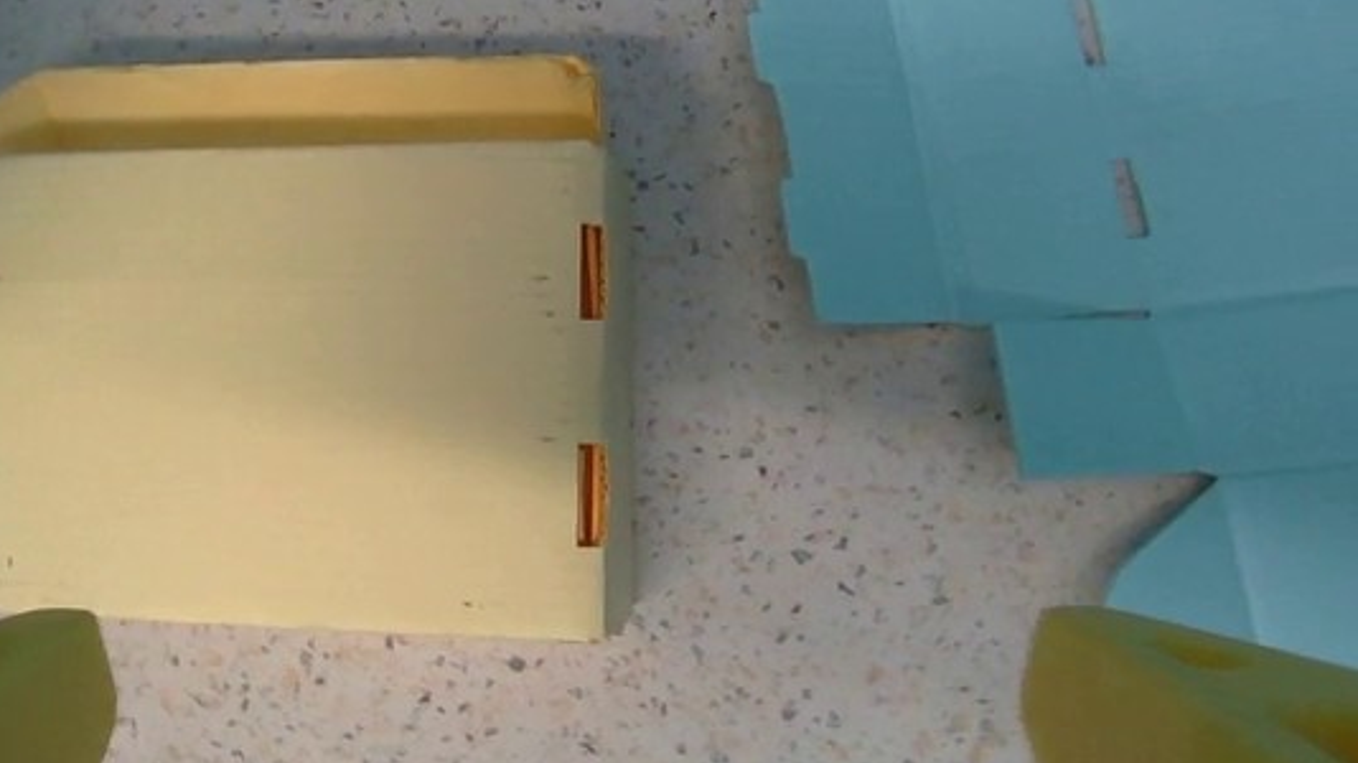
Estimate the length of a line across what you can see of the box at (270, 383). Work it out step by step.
Actual size ≈ 13.3 cm
Edges: (270, 62), (270, 626)
Size in pixels = 626 − 62 = 564 px
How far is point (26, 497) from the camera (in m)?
0.211
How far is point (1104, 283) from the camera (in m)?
0.234
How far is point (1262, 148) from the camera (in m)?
0.237
